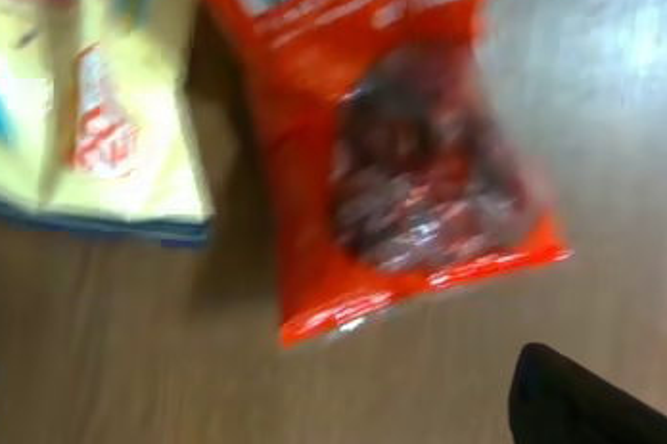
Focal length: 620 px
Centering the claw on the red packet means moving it 4cm to the right and 1cm up.
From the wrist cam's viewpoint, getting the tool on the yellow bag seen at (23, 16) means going up.
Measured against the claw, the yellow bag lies left.
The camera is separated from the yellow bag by 18cm.
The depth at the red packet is 18cm.
